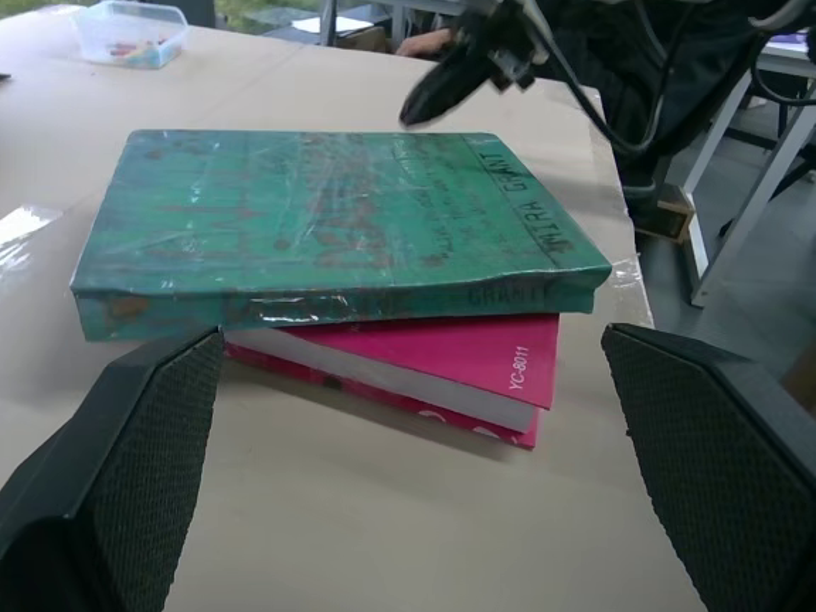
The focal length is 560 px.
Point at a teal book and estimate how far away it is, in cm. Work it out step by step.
Location: (228, 228)
Edges: (89, 237), (563, 210)
Apparent span = √((563 - 89)² + (237 - 210)²) = 475 px
Real span ≈ 23.5 cm
Distance from the camera = focal length × real span / apparent span = 560 × 23.5 / 475 = 27.7 cm
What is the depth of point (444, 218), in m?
0.281
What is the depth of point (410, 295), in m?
0.235
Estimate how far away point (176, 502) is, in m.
0.077
